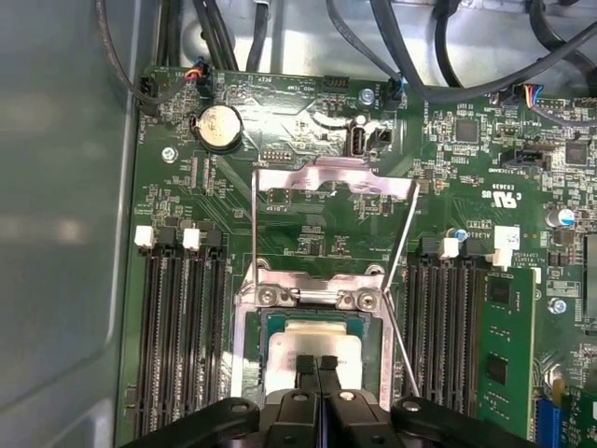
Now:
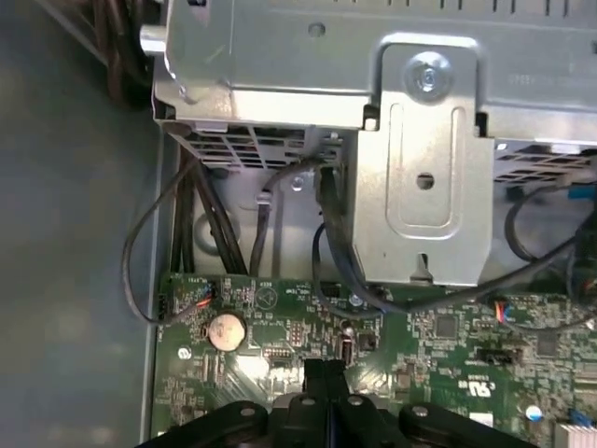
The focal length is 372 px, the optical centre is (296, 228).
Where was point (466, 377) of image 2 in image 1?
[490, 186]
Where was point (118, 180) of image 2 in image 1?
out of view
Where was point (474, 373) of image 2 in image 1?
[498, 182]
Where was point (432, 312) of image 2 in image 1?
[450, 113]
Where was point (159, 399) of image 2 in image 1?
[139, 209]
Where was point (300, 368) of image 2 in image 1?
[304, 173]
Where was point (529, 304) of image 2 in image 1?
[556, 108]
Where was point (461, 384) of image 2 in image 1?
[484, 193]
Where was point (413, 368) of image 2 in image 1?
[432, 174]
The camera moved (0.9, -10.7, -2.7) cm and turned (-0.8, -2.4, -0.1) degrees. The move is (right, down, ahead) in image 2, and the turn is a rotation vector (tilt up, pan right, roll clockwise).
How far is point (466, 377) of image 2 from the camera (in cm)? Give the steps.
In image 1: (490, 186)
Lens distortion: small
Without the rotation = (490, 186) rotated by (0.8, 2.4, 0.1) degrees = (511, 180)
Disparity in y = 180 − 377 = -197 px
Pixels from centre = 180 − 228 = -48 px
Depth = (focal length × move down − pixels from centre × move ahead) ÷ disparity = (372 × (-10.7) − (-48) × (-2.7)) ÷ (-197) = (-3980.4 − 129.6) ÷ (-197) = -4110 ÷ (-197) = 20.9 cm
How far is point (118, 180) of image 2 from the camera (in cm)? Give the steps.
In image 1: out of view, so can't triangulate
Depth by eye ≈ 15.4 cm
